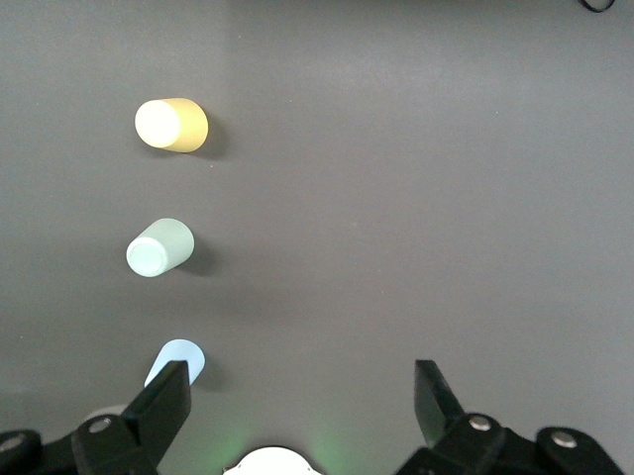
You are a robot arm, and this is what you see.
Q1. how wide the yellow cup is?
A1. 2.6 inches

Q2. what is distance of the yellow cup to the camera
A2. 18.5 inches

